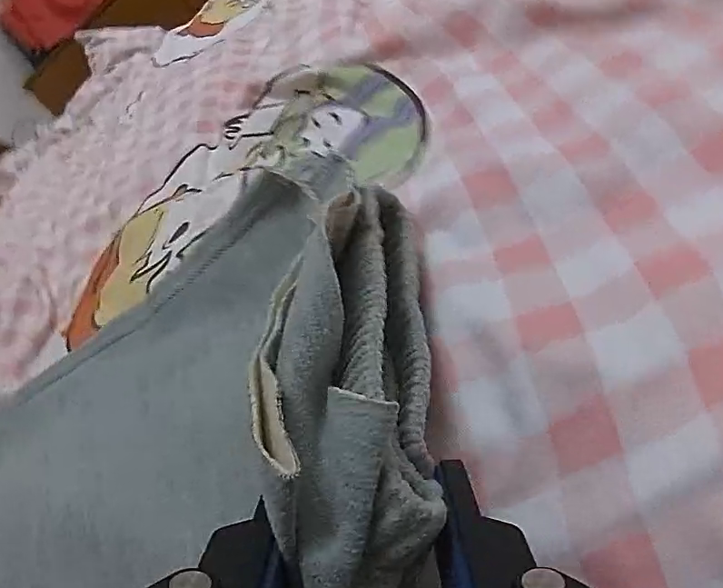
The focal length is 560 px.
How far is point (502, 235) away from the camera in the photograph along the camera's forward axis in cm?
17.6

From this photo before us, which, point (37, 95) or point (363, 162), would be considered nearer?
point (363, 162)

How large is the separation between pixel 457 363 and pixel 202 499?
80 millimetres

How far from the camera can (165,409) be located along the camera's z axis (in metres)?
0.173

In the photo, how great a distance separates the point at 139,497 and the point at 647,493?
5.62 inches

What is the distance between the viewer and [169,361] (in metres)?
0.188

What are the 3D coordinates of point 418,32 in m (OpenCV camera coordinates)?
(0.032, -0.153, 0.301)

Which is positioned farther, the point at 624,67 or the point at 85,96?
the point at 85,96

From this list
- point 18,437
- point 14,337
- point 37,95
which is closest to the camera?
point 18,437

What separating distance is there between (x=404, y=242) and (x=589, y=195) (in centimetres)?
6.2

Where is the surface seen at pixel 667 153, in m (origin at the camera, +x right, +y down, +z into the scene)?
(0.096, -0.046, 0.155)

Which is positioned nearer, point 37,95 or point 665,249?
point 665,249

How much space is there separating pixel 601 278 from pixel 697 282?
2.8 cm

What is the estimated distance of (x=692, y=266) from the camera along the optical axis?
12.6 cm

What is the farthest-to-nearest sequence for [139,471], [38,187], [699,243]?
[38,187]
[139,471]
[699,243]

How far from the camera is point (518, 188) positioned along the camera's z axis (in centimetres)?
18.5

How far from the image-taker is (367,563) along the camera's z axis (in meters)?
0.096

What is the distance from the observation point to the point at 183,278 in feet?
0.671

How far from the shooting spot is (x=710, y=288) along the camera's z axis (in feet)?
0.391

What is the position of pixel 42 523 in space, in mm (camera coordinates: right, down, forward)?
(-123, 85, 176)

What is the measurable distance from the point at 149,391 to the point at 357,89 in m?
0.205

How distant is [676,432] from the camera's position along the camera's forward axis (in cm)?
10.3

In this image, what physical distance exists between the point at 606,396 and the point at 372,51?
10.40 inches
